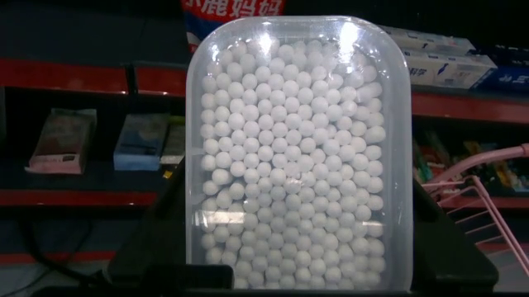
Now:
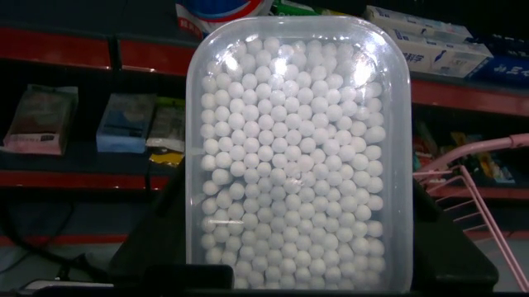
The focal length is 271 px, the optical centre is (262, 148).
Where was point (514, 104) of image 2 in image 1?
[524, 112]
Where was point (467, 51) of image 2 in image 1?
[470, 63]
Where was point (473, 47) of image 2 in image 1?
[476, 59]
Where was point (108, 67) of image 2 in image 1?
[125, 92]
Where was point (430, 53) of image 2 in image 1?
[432, 66]
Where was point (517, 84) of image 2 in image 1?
[525, 93]
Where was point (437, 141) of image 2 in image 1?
[449, 151]
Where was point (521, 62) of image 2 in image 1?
[527, 71]
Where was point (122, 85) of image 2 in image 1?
[137, 106]
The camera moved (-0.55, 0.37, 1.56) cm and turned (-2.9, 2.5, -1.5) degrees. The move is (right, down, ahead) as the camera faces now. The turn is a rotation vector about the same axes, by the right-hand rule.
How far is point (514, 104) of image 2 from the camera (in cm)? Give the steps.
Match in image 1: (524, 112)
Lens distortion: small
Without the rotation = (524, 112) rotated by (2.9, -2.5, 1.5) degrees = (505, 106)
Disparity in x = 505 - 514 = -9 px, too small to triangulate
Depth ≈ 52.9 cm
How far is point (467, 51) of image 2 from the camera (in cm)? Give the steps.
Match in image 1: (470, 63)
Lens distortion: small
Without the rotation = (470, 63) rotated by (2.9, -2.5, 1.5) degrees = (457, 56)
Disparity in x = 457 - 467 = -10 px
Pixels from centre = 457 - 262 = 195 px
Depth = (focal length * move right - pixels from centre * move ahead) / disparity = (271 * (-0.55) - 195 * 1.56) / (-10) = (-149.05 - 304.2) / (-10) = -453.25 / (-10) = 45.3 cm
